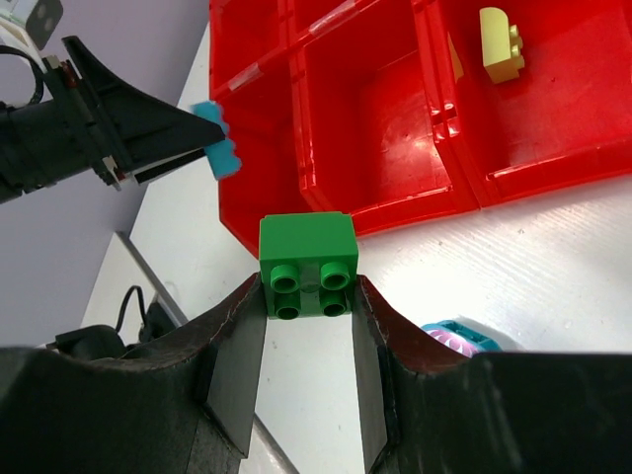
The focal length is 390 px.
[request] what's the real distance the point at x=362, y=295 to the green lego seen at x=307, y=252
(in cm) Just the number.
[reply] 2.3
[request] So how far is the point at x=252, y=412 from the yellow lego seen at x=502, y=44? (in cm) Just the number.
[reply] 29.5
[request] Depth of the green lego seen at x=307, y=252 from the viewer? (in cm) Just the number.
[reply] 12.7
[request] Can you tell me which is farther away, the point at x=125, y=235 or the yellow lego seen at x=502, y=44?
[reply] point at x=125, y=235
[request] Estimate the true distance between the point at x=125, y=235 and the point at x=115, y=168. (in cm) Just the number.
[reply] 47.1
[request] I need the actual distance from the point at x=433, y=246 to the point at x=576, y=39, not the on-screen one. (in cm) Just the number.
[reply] 18.3
